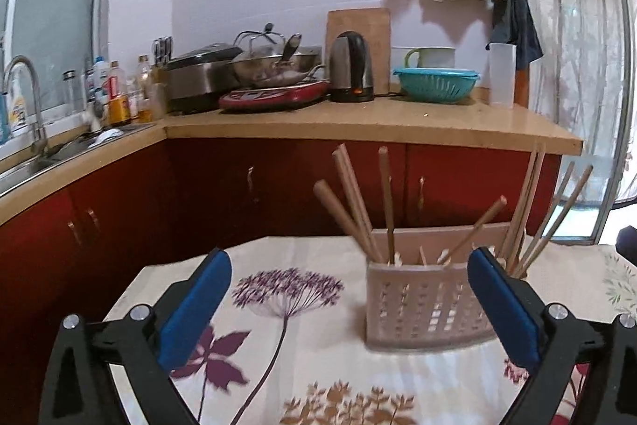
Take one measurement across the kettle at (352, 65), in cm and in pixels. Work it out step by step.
Physical span ≈ 13.8 cm
Edges: (328, 67), (371, 65)
Span in the image = √((371 − 328)² + (67 − 65)²) = 43 px
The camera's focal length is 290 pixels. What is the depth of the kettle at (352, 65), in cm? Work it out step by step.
Distance from the camera = focal length × physical span ÷ span in the image = 290 × 13.8 ÷ 43 = 93.1 cm
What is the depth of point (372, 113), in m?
0.72
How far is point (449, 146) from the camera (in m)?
0.59
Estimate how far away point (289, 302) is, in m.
0.38
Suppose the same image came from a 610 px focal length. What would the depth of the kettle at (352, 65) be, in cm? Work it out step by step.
Distance from the camera = focal length × physical span ÷ span in the image = 610 × 13.8 ÷ 43 = 195.8 cm
